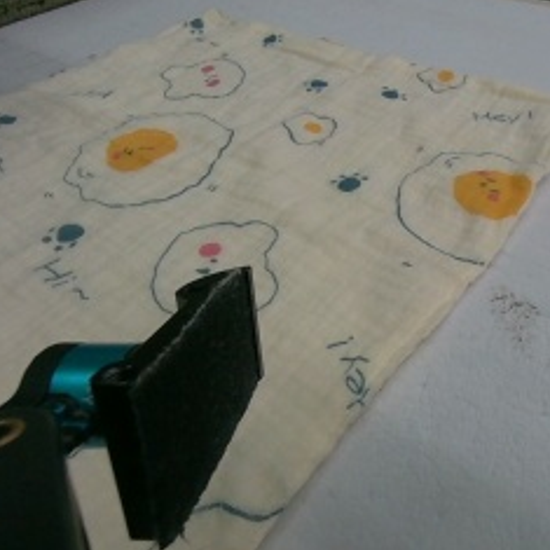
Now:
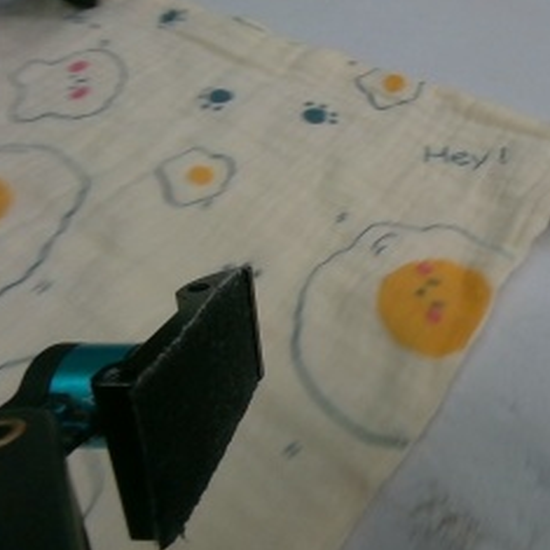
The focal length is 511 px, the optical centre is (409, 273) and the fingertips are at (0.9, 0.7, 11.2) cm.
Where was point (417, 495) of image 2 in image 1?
[493, 293]
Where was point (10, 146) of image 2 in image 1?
[170, 113]
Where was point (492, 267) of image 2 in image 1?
[531, 172]
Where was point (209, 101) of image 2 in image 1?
[311, 87]
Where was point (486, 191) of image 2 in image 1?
[520, 134]
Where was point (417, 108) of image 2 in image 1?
[464, 91]
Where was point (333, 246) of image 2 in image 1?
[416, 164]
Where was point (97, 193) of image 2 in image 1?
[239, 137]
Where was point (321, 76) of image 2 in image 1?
[391, 72]
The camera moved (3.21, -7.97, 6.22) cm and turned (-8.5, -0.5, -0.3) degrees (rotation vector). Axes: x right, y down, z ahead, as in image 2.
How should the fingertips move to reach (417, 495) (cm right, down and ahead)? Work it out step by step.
Same point in image 1: (493, 293)
Lens distortion: small
With the camera's turn undone = (493, 293) rotated by (8.5, 0.5, 0.3) degrees = (498, 217)
Parallax in y = 217 − 495 = -278 px
Pixels from centre = 217 − 273 = -56 px
Depth = (focal length × move down − pixels from centre × move ahead) / parallax = (511 × (-7.97) − (-56) × 6.22) / (-278) = (-4072.67 − (-348.32)) / (-278) = -3724.35 / (-278) = 13.4 cm
Right of the camera = (x − centre x) × depth / focal length = (417 − 409) × 13.4 / 511 = 0.2 cm
Down from the camera = (y − centre y) × depth / focal length = (495 − 273) × 13.4 / 511 = 5.8 cm
From the fingertips = (right, down, depth) − fingertips = (0.2, 5.8, 13.4) − (0.9, 0.7, 11.2) = (-0.7, 5.1, 2.2) cm
If I closed now, would that point be between the fingertips? no
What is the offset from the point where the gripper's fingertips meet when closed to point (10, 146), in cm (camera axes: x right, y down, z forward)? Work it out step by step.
Same point in image 1: (170, 113)
Lens distortion: small
With the camera's turn undone = (170, 113) rotated by (8.5, 0.5, 0.3) degrees = (162, 25)
Parallax in x = 162 − 10 = 152 px
Pixels from centre = 162 − 409 = -247 px
Depth = (focal length × move right − pixels from centre × move ahead) / parallax = (511 × 3.21 − (-247) × 6.22) / 152 = (1640.31 − (-1536.34)) / 152 = 3176.65 / 152 = 20.9 cm
Right of the camera ≈ -16.5 cm
Down from the camera ≈ -5.3 cm
From the fingertips = (right, down, depth) − fingertips = (-16.5, -5.3, 20.9) − (0.9, 0.7, 11.2) = (-17.4, -6.0, 9.7) cm
If I closed now, would that point be between the fingertips? no
